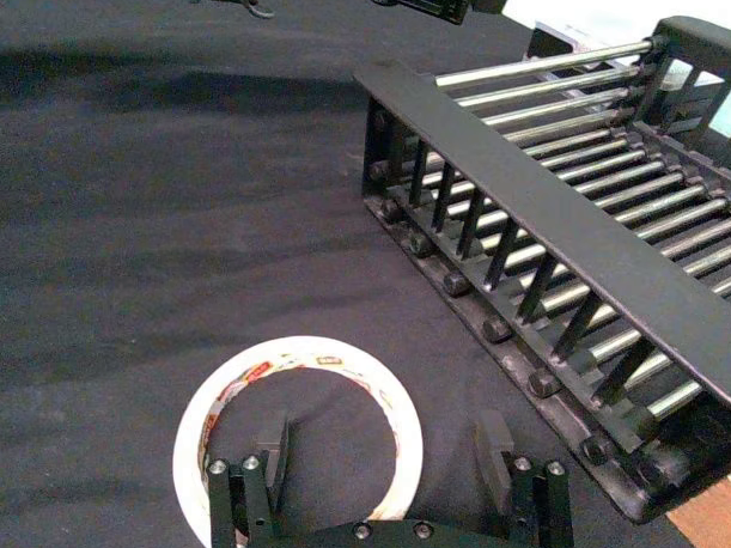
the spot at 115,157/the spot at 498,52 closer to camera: the spot at 115,157
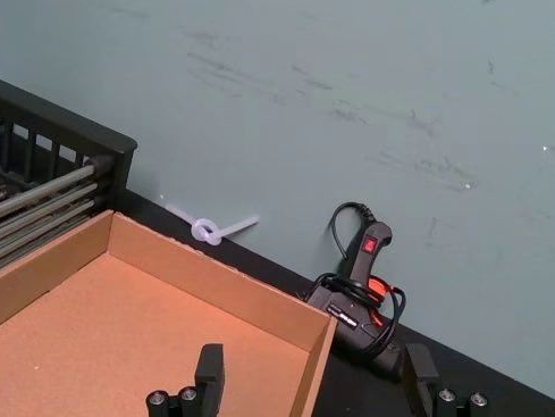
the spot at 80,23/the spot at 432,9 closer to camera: the spot at 432,9
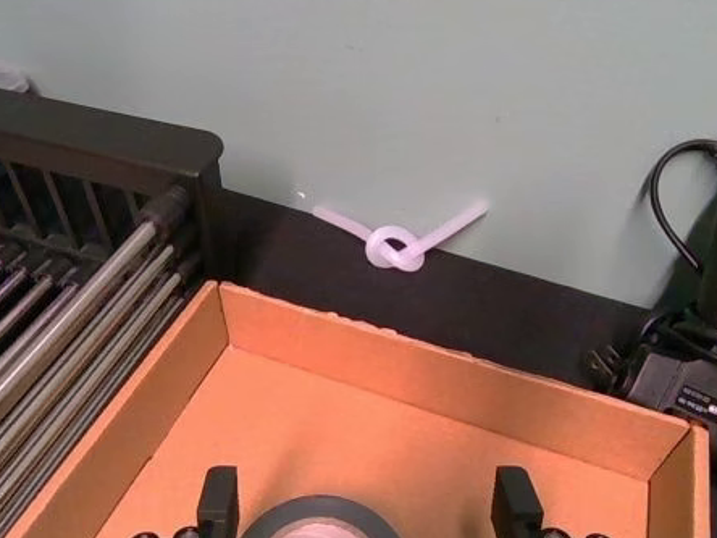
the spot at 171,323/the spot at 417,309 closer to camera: the spot at 171,323
